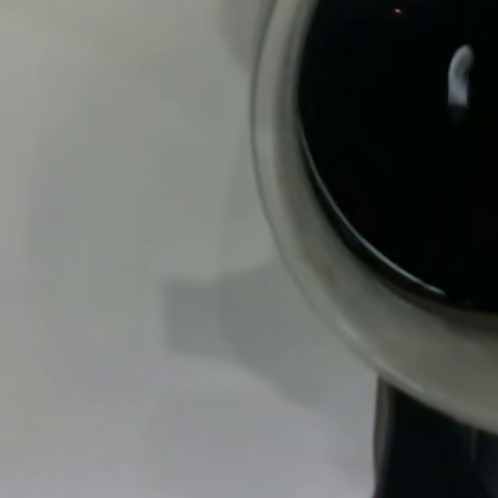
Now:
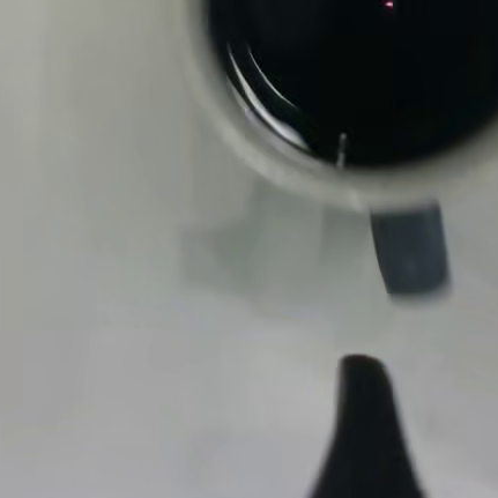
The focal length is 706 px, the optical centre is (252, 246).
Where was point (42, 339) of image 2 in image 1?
[108, 3]
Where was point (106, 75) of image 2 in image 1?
out of view
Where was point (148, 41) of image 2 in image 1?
out of view
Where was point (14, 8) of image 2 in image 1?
out of view
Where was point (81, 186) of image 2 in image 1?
out of view
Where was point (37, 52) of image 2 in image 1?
out of view
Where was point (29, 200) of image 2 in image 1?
out of view
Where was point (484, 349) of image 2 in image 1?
out of view
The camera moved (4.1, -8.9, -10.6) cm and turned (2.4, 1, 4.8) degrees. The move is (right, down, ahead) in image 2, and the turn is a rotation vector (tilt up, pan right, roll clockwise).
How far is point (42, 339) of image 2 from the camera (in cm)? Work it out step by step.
Same point in image 1: (108, 3)
Lens distortion: small
With the camera's turn undone = (108, 3) rotated by (-2.4, -1, -4.8) degrees = (79, 48)
Disparity in y = 48 - 339 = -291 px
Pixels from centre = 48 - 246 = -198 px
Depth = (focal length * move down - pixels from centre * move ahead) / disparity = (706 * (-8.9) - (-198) * (-10.6)) / (-291) = (-6283.4 - 2098.8) / (-291) = -8382.2 / (-291) = 28.8 cm
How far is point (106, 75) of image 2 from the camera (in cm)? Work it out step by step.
Same point in image 1: out of view, so can't triangulate
Estimated depth ≈ 25.0 cm
